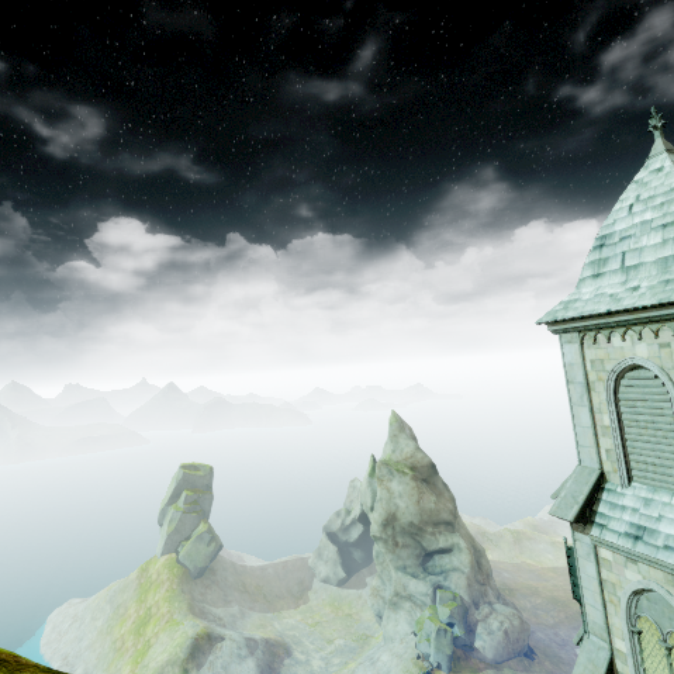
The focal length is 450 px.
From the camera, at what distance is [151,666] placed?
58.9 metres

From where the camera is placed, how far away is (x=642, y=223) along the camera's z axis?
47.9 feet

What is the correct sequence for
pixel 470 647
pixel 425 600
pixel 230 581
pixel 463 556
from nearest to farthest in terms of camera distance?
pixel 470 647 < pixel 425 600 < pixel 463 556 < pixel 230 581

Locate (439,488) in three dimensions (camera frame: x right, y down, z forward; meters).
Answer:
(14.65, 22.37, 71.00)

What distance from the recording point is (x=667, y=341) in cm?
1322

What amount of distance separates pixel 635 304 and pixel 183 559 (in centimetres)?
8009

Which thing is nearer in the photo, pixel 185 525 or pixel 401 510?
pixel 401 510

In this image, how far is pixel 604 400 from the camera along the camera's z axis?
596 inches

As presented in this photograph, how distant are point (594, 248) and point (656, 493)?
7667 mm

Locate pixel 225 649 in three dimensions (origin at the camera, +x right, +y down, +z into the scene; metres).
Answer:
(-15.19, 40.71, 60.57)

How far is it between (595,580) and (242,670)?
59.6 m

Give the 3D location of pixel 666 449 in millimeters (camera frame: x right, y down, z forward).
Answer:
(8897, 3002, 13606)

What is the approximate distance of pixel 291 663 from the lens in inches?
2480

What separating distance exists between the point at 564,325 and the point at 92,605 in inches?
3537

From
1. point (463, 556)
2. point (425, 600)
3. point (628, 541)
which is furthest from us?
point (463, 556)

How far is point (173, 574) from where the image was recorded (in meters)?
73.1

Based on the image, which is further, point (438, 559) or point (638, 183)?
point (438, 559)

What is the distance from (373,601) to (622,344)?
66.6m

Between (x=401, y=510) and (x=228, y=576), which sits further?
(x=228, y=576)

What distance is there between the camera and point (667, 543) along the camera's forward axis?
42.6 ft

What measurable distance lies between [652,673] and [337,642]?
63.1 metres

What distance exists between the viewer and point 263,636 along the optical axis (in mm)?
65587

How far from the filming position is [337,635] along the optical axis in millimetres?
70114
